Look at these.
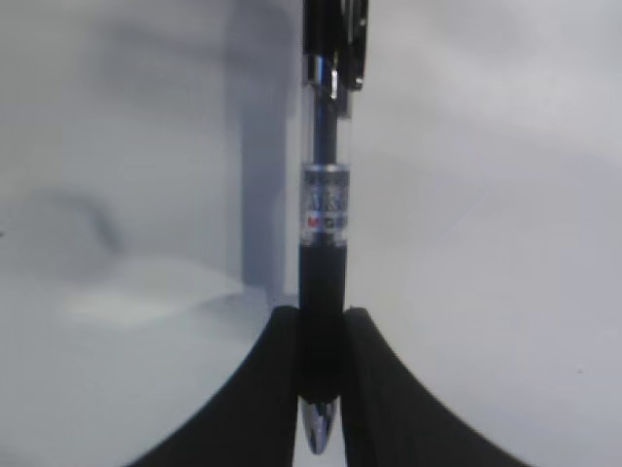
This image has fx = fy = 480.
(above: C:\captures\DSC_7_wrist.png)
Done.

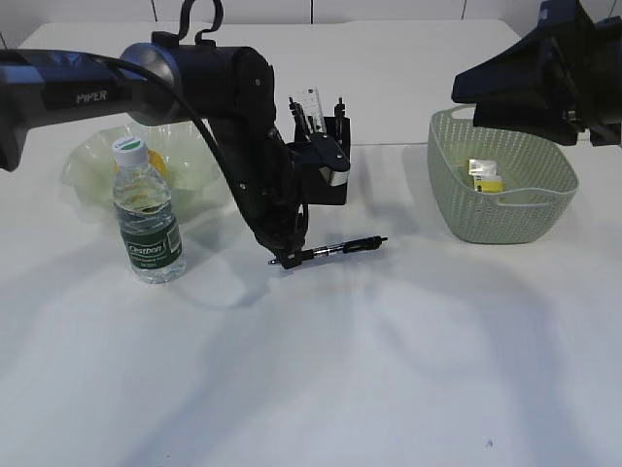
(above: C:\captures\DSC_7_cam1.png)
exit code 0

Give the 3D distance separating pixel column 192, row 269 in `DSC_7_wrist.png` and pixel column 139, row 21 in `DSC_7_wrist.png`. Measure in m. 0.071
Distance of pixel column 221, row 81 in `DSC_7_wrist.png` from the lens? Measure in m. 0.136
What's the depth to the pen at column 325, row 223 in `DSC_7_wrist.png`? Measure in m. 0.103
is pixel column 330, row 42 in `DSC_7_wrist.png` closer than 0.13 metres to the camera yes
